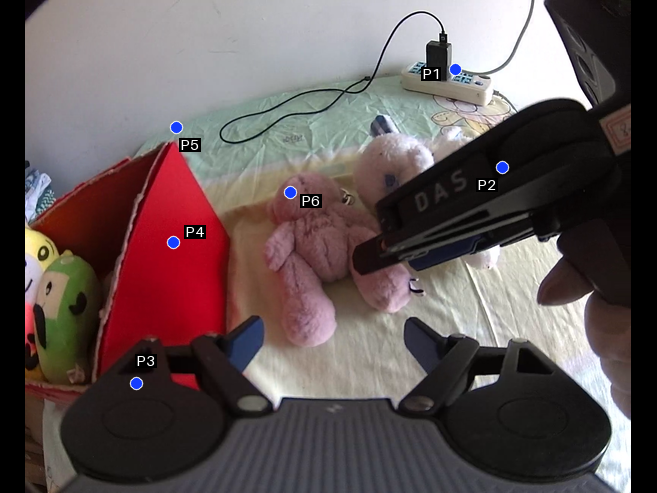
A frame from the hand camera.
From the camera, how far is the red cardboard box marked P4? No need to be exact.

It's 171 mm away.

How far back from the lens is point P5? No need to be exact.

508 mm, roughly.

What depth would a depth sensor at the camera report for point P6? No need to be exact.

Looks like 236 mm.

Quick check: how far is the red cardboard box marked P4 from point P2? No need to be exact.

About 191 mm.

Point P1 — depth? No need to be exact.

It's about 396 mm away.

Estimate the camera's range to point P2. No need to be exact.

It's roughly 61 mm from the lens.

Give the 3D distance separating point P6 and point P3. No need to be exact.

About 201 mm, straight-line.

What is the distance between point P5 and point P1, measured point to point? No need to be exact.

About 584 mm apart.

